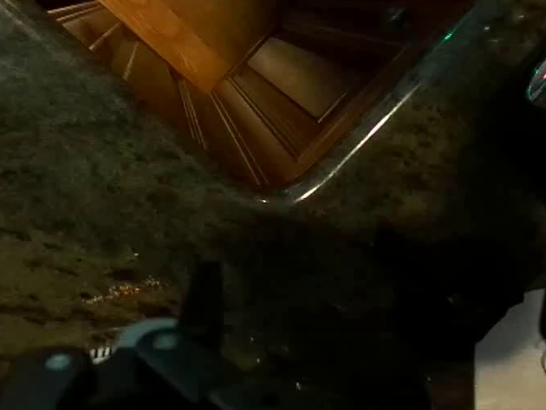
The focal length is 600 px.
Distance of the spot at [58, 329] from the lens? Use centimeters.
52 centimetres

How far apart, point to point, are the spot at [461, 10] and the spot at [58, 329]? Use centimeters.
44 centimetres

what is distance of the spot at [461, 10] to the camera
Use centimeters.
50 centimetres

What is the depth value of the spot at [169, 101]? Use centimeters.
49 centimetres

is the camera less than 24 centimetres away from the spot at [384, 207]
True or false?
false

Tell me the distance between the spot at [136, 200] and the spot at [84, 243]. Use centimeters.
6 centimetres

